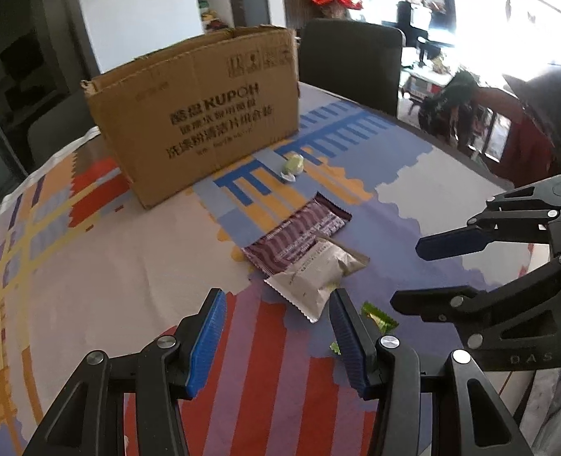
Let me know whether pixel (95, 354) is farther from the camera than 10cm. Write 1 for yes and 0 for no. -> 0
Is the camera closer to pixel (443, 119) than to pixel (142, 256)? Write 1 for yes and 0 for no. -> 0
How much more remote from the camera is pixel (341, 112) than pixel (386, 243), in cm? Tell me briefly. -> Close to 16.2cm.
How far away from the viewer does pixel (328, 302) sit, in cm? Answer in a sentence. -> I'd say 18.3cm.
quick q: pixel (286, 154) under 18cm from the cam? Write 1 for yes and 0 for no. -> 0
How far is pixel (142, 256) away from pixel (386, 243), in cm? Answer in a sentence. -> The distance is about 23.3cm.
